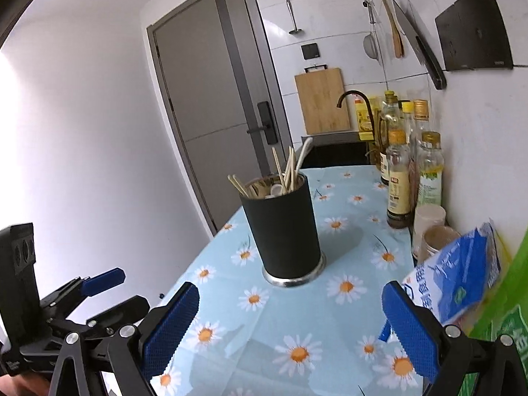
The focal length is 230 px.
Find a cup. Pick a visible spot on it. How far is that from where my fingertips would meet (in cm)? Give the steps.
Where the fingertips would meet: at (291, 284), depth ≈ 12.9 cm
Cup: at (282, 222), depth ≈ 32.0 cm
Ahead = object depth - fingertip depth = 32.0 - 12.9 = 19.1 cm
Right of the fingertips ≈ -1.0 cm
Down from the fingertips ≈ -3.6 cm
Straight-line distance = √(ahead² + right² + down²) = √(19.1² + (-1.0)² + (-3.6)²) = 19.5 cm
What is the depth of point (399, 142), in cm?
35.4
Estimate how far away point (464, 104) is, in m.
0.204
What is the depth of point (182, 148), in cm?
158.3
